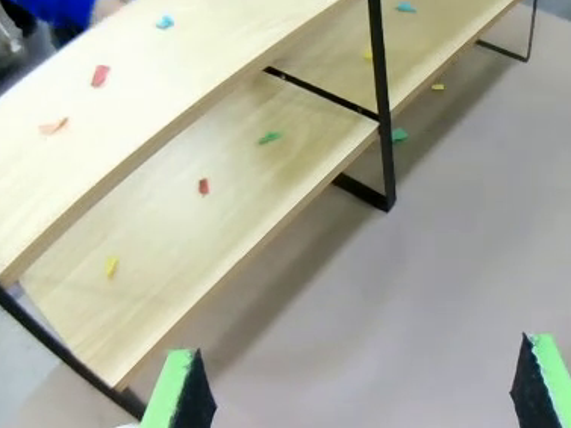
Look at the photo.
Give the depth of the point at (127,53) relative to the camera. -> 461 mm or so.
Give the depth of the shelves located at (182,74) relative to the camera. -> 422 mm or so.
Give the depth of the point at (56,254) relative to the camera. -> 575 mm or so.
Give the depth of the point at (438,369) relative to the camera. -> 578 mm or so.
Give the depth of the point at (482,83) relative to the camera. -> 850 mm or so.
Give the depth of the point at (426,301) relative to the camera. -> 632 mm or so.
